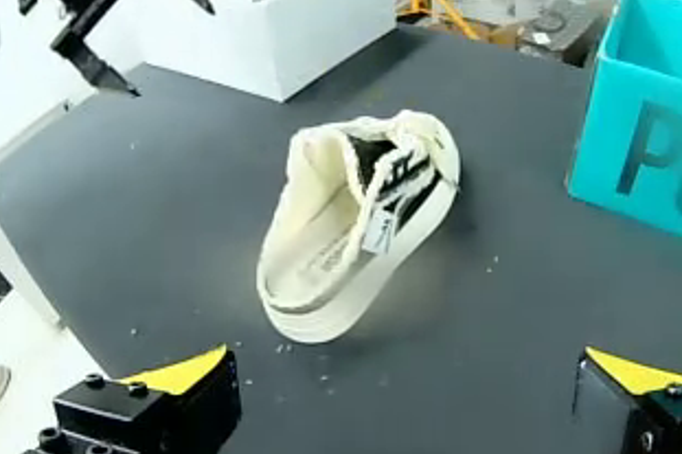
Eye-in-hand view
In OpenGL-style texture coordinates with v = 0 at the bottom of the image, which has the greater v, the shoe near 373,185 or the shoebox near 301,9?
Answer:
The shoebox
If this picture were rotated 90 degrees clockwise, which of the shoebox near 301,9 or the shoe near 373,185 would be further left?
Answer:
The shoe
